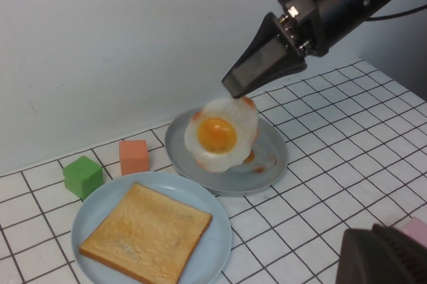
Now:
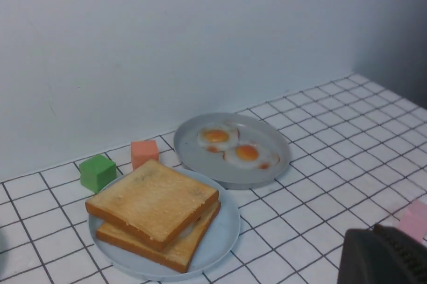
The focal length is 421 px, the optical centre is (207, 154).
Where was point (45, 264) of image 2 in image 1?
[26, 282]
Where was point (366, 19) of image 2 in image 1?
hidden
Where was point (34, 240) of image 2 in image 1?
[15, 254]
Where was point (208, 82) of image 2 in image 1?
[205, 74]
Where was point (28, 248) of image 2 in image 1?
[8, 263]
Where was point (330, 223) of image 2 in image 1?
[324, 237]
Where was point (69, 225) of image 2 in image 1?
[52, 237]
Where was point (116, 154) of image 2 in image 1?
[104, 151]
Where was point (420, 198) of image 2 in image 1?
[419, 210]
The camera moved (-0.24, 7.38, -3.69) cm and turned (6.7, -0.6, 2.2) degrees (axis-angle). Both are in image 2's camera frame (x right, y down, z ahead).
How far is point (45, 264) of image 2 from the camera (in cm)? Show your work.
In image 1: (26, 282)
Lens distortion: small
Without the rotation = (26, 282) rotated by (-6.7, 0.6, -2.2) degrees = (29, 345)
Shift in y = 345 - 264 = 81 px
Pixels from centre = 345 - 154 = 191 px
Depth = (focal length × move down - pixels from centre × move ahead) / shift = (421 × 7.38 - 191 × (-3.69)) / 81 = (3106.98 - (-704.79)) / 81 = 3811.77 / 81 = 47.1 cm
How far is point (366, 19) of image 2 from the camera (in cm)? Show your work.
In image 1: hidden, so can't triangulate
Depth ≈ 89.6 cm
